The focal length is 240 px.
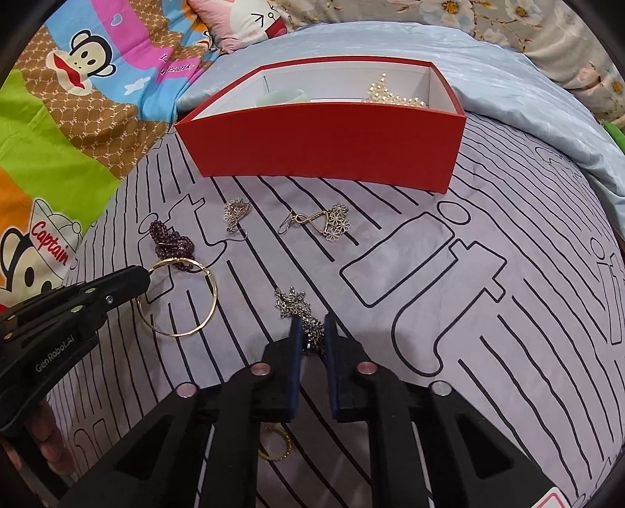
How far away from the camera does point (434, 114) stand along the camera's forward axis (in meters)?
0.109

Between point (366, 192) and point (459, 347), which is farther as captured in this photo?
point (366, 192)

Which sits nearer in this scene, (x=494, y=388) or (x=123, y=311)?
(x=494, y=388)

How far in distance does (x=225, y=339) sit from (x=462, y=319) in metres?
0.136

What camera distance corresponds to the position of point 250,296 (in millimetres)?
142

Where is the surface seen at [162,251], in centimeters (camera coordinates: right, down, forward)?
(-12.0, -0.9, 16.5)

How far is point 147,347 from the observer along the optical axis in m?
0.134

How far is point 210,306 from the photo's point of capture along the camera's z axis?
14.3 centimetres

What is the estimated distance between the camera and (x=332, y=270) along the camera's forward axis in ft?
0.465

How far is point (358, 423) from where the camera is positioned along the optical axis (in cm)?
9.8

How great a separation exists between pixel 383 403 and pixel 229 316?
0.106 metres

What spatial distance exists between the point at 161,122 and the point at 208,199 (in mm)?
321

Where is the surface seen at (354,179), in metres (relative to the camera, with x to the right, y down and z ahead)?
(0.031, -0.063, 0.176)

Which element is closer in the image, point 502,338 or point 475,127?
point 502,338

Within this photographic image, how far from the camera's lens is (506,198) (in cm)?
14.6

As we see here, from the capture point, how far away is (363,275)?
5.39 inches

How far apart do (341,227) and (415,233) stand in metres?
0.048

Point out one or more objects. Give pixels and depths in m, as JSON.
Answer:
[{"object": "silver pendant", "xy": [296, 303], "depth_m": 0.135}]
